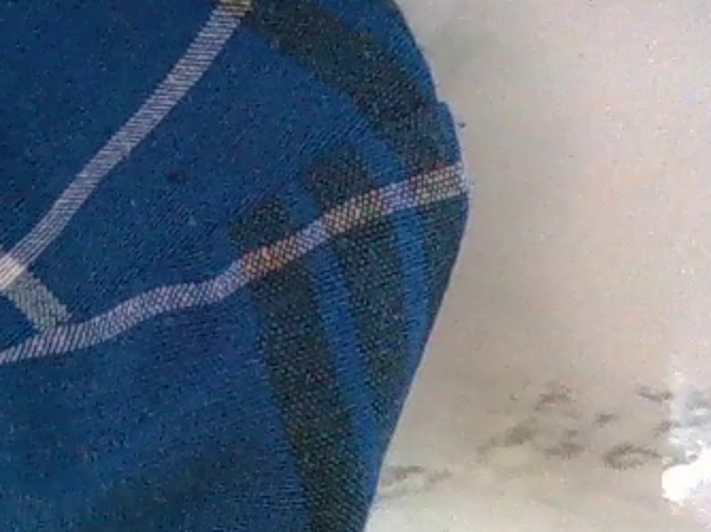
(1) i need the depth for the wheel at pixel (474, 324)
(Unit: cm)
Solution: Not in this picture.
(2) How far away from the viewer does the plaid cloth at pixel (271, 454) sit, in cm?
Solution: Approx. 10.6 cm.
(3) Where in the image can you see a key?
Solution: No key in view.
